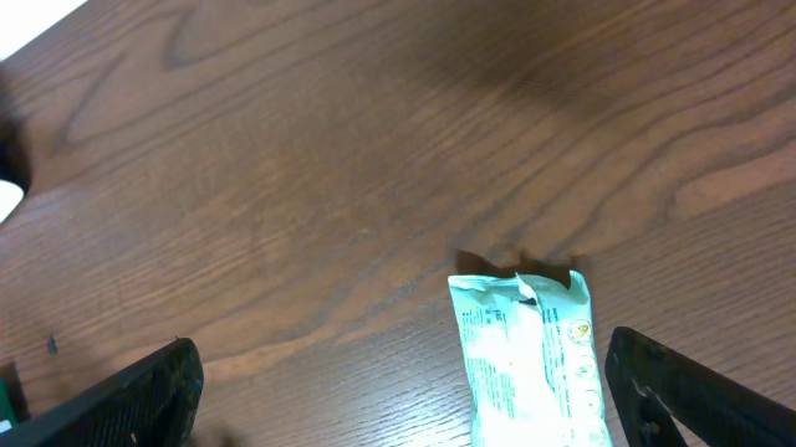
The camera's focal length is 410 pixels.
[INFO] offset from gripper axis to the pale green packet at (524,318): 7.0 centimetres right; 6.7 centimetres down
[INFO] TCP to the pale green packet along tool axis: 10.6 centimetres
